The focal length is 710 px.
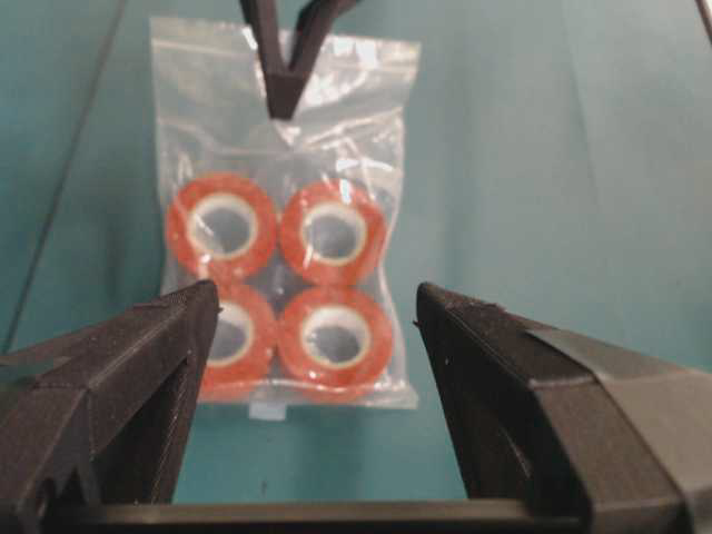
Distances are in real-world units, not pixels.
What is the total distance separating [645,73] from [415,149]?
0.657 feet

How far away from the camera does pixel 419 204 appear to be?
416 millimetres

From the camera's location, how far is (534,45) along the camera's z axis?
50.9 centimetres

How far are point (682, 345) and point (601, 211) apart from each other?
92 mm

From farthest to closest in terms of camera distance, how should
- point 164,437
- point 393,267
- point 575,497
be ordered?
point 393,267
point 164,437
point 575,497

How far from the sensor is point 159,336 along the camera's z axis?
4.32 inches

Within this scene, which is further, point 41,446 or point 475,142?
point 475,142

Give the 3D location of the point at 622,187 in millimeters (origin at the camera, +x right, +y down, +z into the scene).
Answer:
(177, -47, 447)

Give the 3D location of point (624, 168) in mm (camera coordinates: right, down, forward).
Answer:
(182, -60, 456)

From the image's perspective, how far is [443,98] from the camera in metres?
0.47

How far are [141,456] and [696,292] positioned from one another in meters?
0.38

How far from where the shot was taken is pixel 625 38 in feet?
1.74

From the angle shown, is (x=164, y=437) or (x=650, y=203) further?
(x=650, y=203)

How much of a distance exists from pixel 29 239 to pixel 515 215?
0.899 feet

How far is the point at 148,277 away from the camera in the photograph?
371 millimetres

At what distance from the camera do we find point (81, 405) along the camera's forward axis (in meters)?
0.08

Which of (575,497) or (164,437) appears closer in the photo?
(575,497)

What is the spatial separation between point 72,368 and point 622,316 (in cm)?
36.4

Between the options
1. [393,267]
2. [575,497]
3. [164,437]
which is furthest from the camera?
[393,267]

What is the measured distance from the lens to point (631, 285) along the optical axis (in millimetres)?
410

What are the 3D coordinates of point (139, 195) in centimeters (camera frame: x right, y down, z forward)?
(-11.3, -3.7, 39.4)

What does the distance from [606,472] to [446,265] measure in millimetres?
331

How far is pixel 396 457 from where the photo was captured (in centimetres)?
34.5
